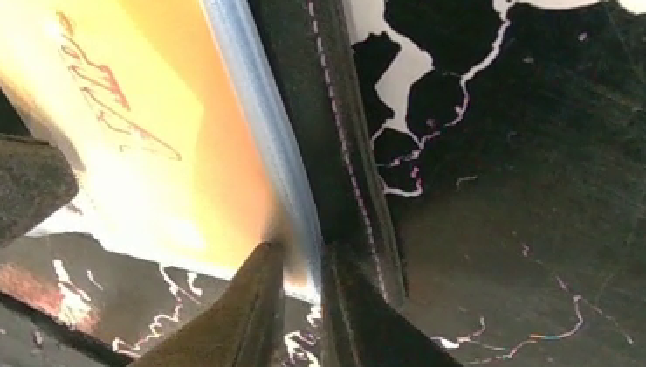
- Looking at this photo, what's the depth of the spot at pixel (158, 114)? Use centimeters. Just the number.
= 12.7
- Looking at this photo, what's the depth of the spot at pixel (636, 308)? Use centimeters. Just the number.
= 13.1
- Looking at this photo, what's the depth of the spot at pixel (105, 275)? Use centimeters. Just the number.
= 21.1
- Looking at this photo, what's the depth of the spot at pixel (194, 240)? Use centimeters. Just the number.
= 15.6
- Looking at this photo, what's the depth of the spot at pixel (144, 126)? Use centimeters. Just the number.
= 13.2
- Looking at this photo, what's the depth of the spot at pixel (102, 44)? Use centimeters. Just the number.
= 11.9
